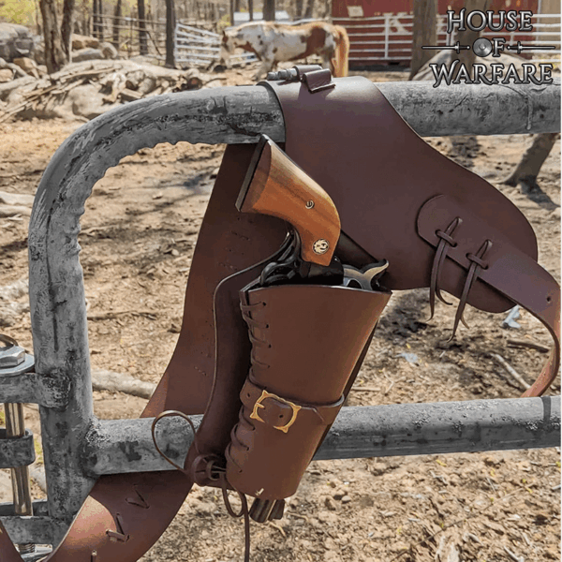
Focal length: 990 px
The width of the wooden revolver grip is 4.4 cm.
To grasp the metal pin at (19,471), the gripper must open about 1.4 cm.
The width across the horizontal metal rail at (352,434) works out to 4.6 cm.
